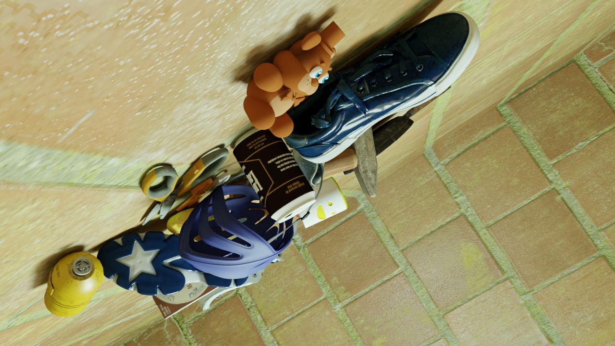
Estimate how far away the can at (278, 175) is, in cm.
62.9
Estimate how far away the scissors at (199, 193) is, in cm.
74.7
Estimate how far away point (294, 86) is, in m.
0.426
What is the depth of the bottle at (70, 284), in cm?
68.1
